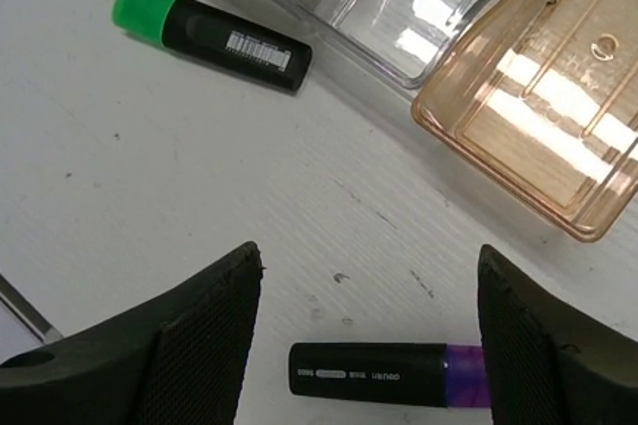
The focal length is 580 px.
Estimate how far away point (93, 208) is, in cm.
30.3
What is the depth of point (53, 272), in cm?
30.5
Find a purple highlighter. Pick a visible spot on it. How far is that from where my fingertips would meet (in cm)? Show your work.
Where the fingertips would meet: pixel (366, 256), depth ≈ 14.9 cm
Purple highlighter: pixel (393, 371), depth ≈ 25.2 cm
Forward = object depth - fingertip depth = 25.2 - 14.9 = 10.3 cm
Right of the fingertips ≈ 0.7 cm
Down from the fingertips ≈ 6.2 cm
Distance = √(forward² + right² + down²) = √(10.3² + 0.7² + 6.2²) = 12.0 cm
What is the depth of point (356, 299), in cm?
27.3
